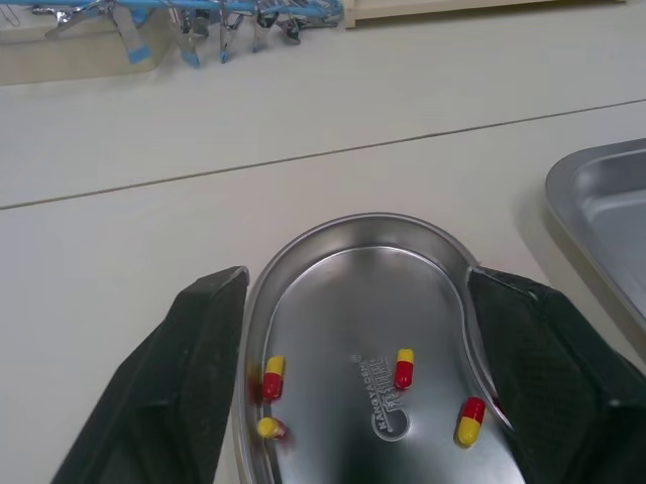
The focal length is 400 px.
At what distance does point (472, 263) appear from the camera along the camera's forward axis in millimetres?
186

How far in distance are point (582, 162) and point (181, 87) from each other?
1.151ft

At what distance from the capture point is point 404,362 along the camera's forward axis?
17.7cm

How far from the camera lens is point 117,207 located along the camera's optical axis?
0.280 metres

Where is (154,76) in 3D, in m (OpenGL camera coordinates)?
(-0.179, 0.174, -0.411)

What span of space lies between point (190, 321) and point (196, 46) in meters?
0.454

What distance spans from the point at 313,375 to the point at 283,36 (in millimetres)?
394

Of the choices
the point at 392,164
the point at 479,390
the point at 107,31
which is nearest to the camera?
the point at 479,390

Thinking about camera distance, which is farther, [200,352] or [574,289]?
[574,289]

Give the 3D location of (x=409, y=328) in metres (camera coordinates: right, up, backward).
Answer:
(0.040, -0.041, -0.191)

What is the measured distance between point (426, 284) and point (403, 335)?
0.101 ft

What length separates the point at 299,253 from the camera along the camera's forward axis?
21.0 centimetres

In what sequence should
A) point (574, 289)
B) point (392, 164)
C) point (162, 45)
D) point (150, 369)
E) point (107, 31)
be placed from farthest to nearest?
point (162, 45)
point (107, 31)
point (392, 164)
point (574, 289)
point (150, 369)

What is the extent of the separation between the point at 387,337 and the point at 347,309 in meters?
0.025

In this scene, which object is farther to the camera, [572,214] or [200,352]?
[572,214]

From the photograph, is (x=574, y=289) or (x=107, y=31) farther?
(x=107, y=31)

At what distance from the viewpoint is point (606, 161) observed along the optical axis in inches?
8.78

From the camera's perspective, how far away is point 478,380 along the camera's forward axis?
167mm

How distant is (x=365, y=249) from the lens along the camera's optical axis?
21.9 cm

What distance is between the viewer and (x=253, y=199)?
26.9cm

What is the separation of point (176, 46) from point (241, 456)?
17.76 inches

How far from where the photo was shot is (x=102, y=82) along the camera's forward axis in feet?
1.342

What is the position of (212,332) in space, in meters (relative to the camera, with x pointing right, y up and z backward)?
(-0.021, -0.017, -0.073)
